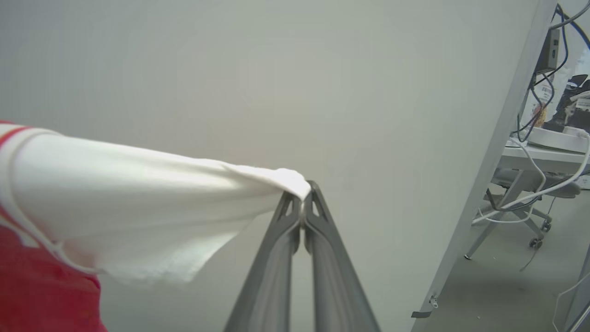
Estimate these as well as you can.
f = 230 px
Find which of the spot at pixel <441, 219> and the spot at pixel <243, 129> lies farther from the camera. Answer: The spot at pixel <441, 219>, I'd say.
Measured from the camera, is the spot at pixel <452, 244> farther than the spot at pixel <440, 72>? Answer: yep
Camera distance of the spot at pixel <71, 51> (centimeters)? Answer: It's about 32.0 centimeters away.
